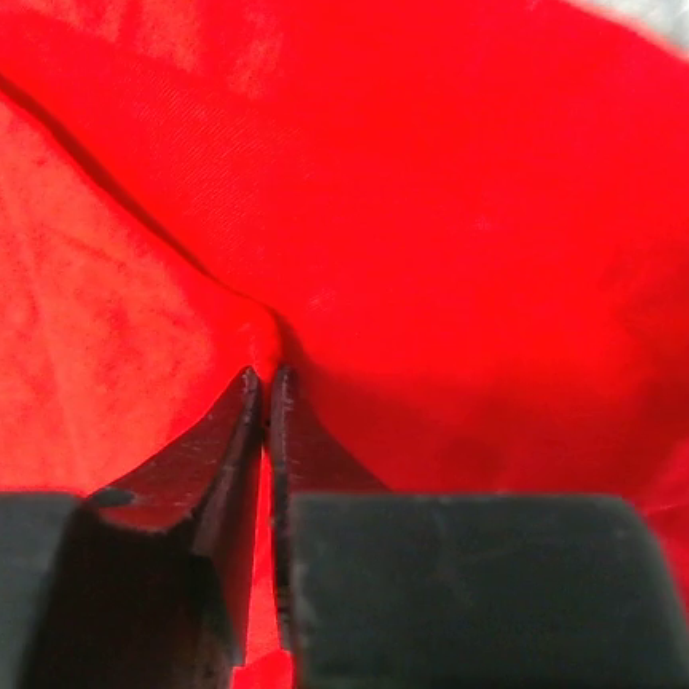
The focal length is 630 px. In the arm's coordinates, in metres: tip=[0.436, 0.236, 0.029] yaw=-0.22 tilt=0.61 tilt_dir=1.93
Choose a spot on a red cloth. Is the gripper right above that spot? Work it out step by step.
Red cloth: at (94, 166)
Spot straight below the gripper: (284, 361)
Gap right in the picture ≈ -0.053 m
Gap up in the picture ≈ 0.045 m
Picture right, in the arm's axes = (cos(yaw), sin(yaw)) = (cos(-0.22), sin(-0.22)) = (0.976, -0.218)
Picture up, in the arm's axes = (-sin(yaw), cos(yaw)) = (0.218, 0.976)
Move = gap right × picture right + gap up × picture up = -0.053 × (0.976, -0.218) + 0.045 × (0.218, 0.976) = (-0.042, 0.055) m
Goal = tip + move = (0.436, 0.236) + (-0.042, 0.055) = (0.394, 0.291) m
Distance to move = √((-0.042)² + 0.055²) = 0.069 m
Lined up (within 0.02 m)? 0.069 ≥ 0.02, so no
